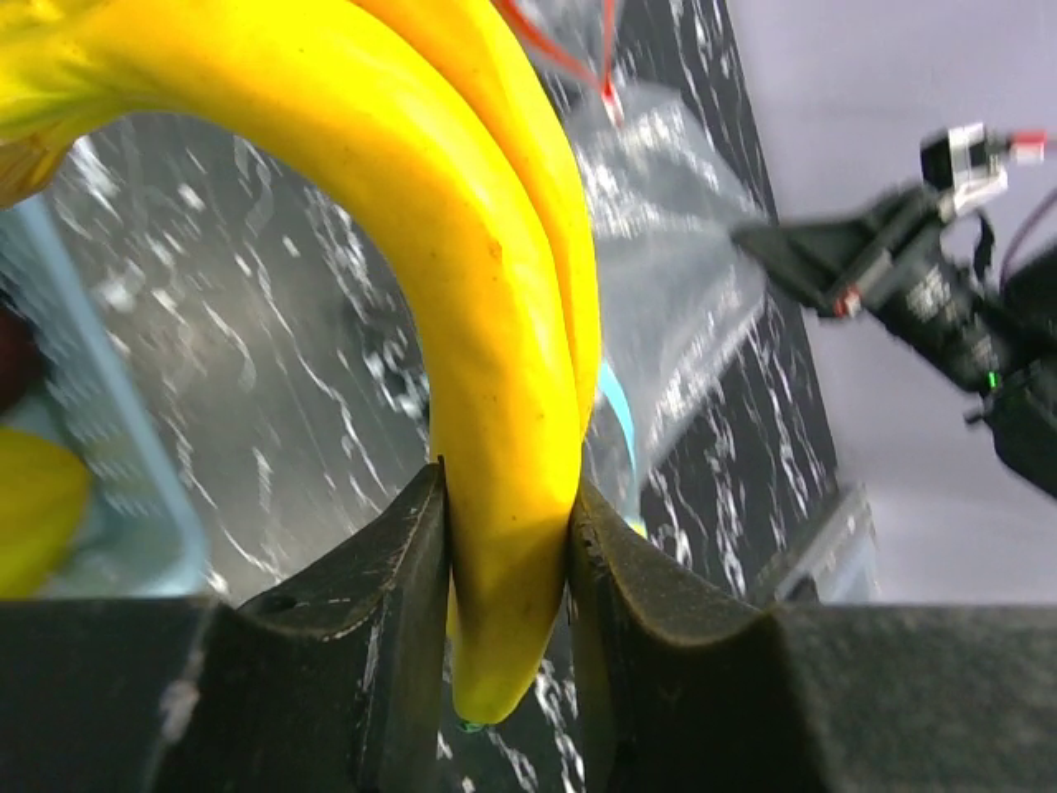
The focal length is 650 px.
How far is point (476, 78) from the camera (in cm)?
10.2
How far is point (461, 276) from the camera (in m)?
0.101
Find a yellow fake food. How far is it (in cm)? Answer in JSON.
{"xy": [42, 478], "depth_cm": 23.2}
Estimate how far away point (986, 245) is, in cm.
40.8
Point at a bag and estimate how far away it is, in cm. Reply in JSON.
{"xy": [681, 293], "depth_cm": 41.9}
